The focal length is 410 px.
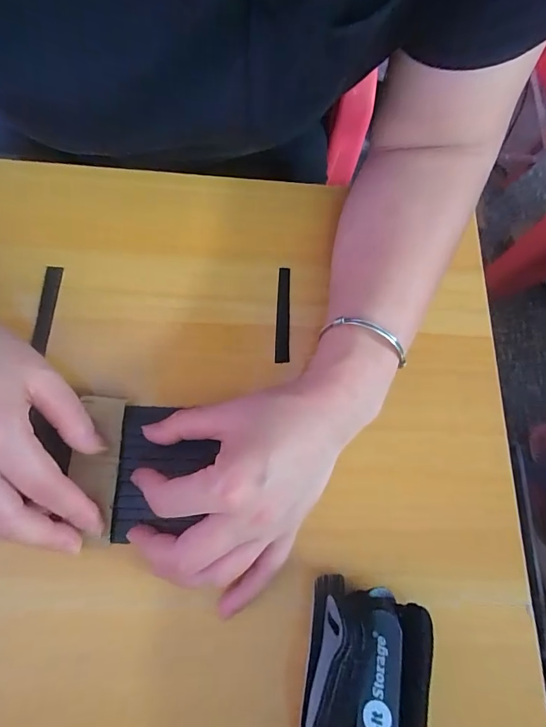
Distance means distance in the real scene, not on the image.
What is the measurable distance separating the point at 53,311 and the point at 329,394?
19.5 cm

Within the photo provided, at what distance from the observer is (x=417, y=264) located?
0.849 feet

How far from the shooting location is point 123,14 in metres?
0.189

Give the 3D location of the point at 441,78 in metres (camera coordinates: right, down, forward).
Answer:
(0.098, -0.165, 0.234)

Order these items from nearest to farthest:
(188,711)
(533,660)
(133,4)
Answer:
(133,4)
(533,660)
(188,711)

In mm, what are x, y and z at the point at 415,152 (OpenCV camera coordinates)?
(92, -137, 263)

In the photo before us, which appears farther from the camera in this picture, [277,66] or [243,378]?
[243,378]

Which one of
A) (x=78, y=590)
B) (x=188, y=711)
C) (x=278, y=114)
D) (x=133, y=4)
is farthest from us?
(x=78, y=590)

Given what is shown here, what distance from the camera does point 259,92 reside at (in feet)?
0.712

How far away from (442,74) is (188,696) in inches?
16.76

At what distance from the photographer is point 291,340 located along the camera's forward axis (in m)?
0.287

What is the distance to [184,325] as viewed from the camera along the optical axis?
0.291m

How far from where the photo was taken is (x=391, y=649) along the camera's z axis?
8.32 inches

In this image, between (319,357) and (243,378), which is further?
(243,378)

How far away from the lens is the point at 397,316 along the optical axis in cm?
25.6

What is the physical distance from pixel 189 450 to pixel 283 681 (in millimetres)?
174

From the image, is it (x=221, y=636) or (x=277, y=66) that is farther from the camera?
(x=221, y=636)

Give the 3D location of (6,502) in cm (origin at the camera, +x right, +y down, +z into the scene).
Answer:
(-13.2, 6.8, 20.4)

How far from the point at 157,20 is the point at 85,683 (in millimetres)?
403

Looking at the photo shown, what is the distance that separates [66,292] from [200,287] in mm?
93

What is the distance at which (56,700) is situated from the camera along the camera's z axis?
280mm

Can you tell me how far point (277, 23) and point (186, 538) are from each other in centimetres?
25.7

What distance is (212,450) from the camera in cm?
23.9
